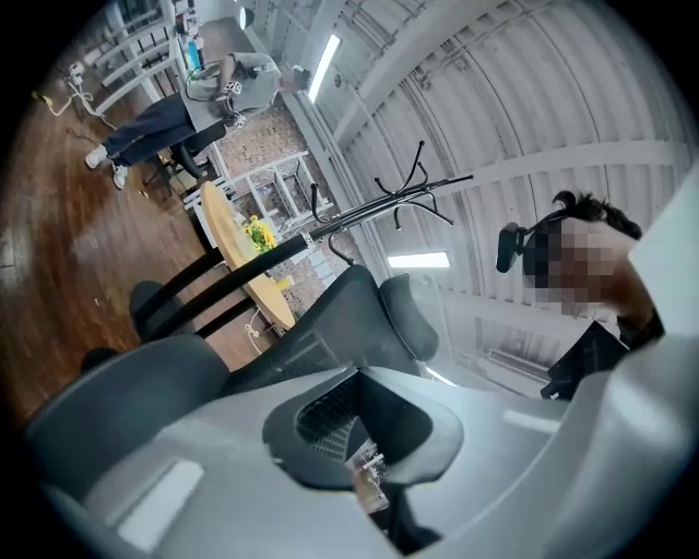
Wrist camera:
Answer this for the image: the point at (488, 282) closer to the camera than the coat rack at (410, 190)? no
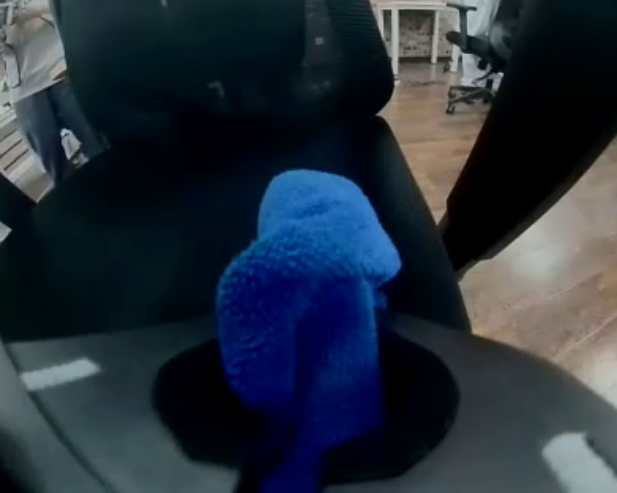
Answer this for the image: the point at (224, 65) closer to the camera than the blue cloth at (306, 296)? no
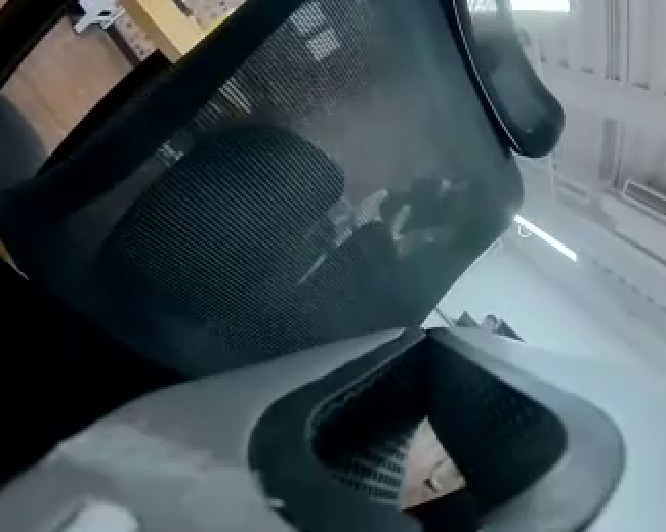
Answer this for the image: the point at (535, 170) closer to the camera than the point at (230, 3)? no
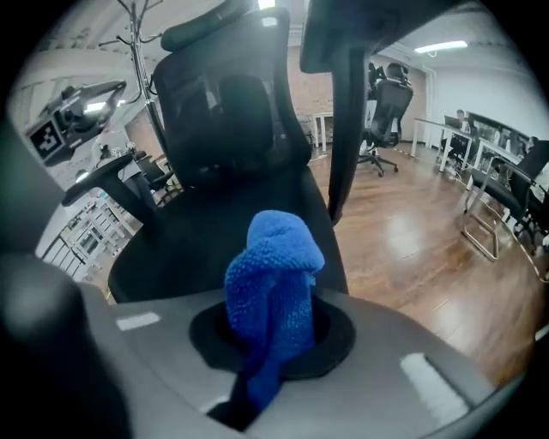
Answer this for the image: the point at (218, 130) closer to the camera than the point at (232, 306)? no
